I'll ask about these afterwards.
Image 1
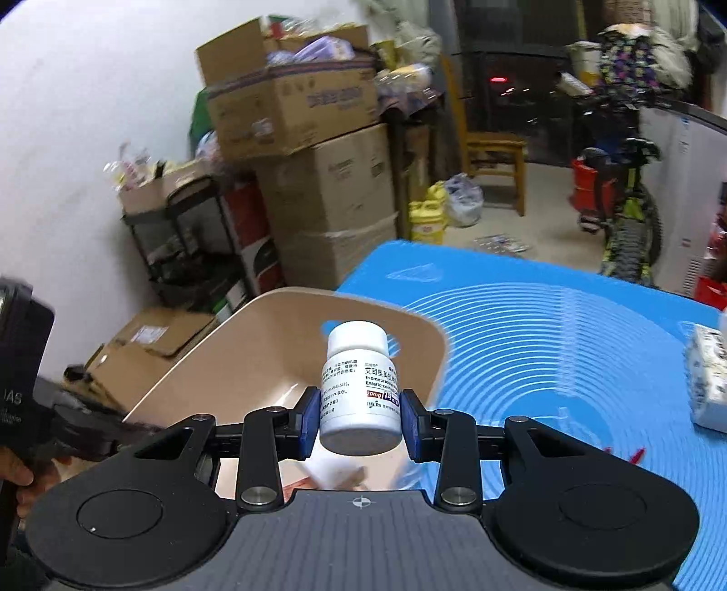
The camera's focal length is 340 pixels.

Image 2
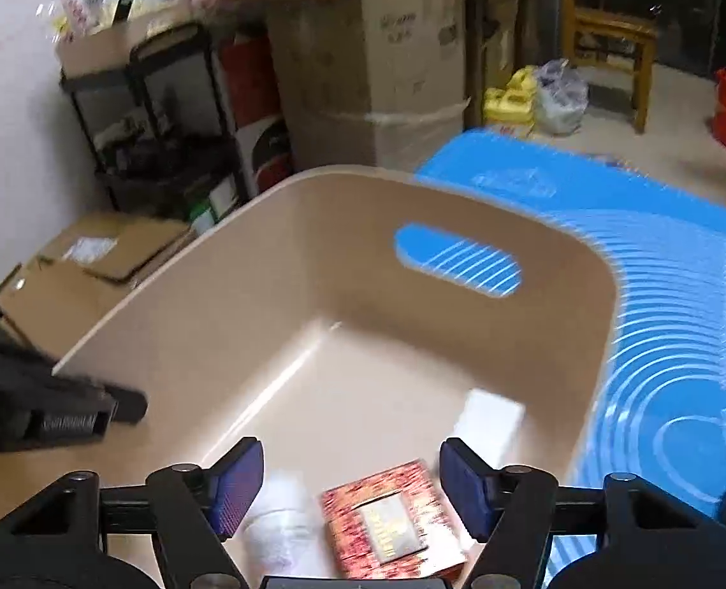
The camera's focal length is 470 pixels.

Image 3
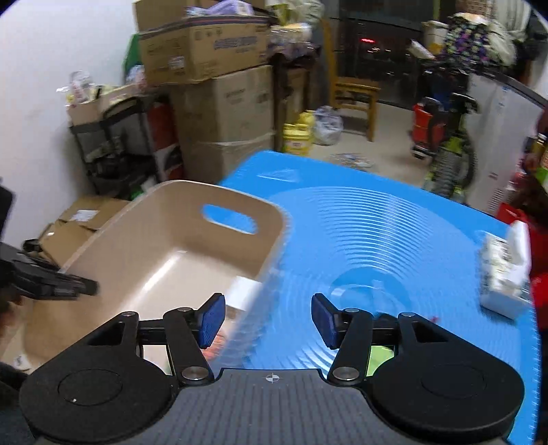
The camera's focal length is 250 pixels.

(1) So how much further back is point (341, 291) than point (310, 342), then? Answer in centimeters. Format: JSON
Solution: {"result_cm": 4.9}
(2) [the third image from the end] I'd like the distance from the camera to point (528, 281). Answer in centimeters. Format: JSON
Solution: {"result_cm": 47.6}
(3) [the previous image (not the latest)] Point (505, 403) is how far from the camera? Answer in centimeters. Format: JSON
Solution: {"result_cm": 25.4}
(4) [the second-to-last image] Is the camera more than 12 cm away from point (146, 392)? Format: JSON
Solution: {"result": true}
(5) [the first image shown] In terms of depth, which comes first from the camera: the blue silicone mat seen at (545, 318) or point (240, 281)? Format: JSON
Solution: {"result": "blue silicone mat seen at (545, 318)"}
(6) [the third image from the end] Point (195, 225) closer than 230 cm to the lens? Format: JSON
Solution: {"result": true}
